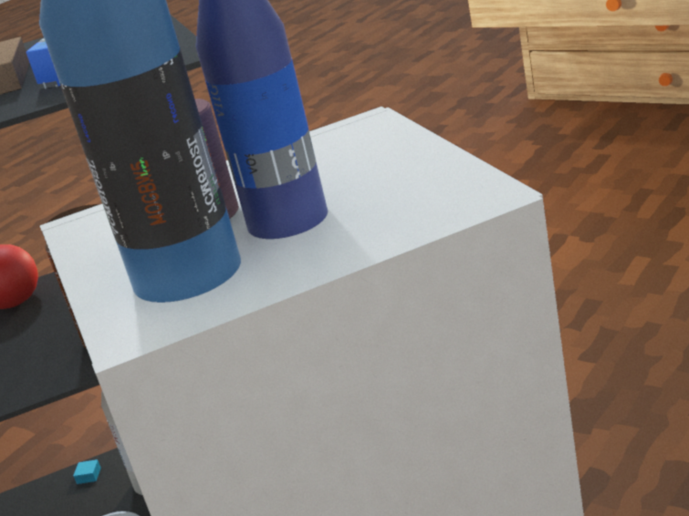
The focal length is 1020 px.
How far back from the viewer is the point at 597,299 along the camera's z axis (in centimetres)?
153.4

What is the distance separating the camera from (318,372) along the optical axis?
66.1 cm

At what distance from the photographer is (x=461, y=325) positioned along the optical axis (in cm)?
69.3

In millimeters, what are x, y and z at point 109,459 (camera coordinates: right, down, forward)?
(-328, 283, 1421)

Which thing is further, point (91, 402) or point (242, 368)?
point (91, 402)

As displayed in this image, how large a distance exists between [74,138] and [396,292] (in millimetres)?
2260

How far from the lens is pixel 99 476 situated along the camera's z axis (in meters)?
1.393

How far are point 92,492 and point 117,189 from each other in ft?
2.767

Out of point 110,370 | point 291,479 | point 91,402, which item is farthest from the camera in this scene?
point 91,402

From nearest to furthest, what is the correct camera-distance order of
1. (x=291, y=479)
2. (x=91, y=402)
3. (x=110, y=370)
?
(x=110, y=370)
(x=291, y=479)
(x=91, y=402)

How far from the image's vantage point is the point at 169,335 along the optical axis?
2.043ft

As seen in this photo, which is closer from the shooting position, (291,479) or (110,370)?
(110,370)

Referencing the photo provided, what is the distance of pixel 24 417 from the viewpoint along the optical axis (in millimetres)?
1574

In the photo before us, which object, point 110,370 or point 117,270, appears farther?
point 117,270

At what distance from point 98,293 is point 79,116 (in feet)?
0.452

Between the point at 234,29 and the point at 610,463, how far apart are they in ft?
2.607

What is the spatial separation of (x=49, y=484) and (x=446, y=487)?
0.828 meters

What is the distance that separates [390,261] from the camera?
65.1 cm

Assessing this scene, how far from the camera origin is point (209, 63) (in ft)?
2.163

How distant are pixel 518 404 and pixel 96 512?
2.536ft

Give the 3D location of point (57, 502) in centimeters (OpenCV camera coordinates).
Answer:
(-38.5, 32.8, 136.1)

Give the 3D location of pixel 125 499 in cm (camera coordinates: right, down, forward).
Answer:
(-28.8, 31.8, 133.8)

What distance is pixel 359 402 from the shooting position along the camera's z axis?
68.3 centimetres
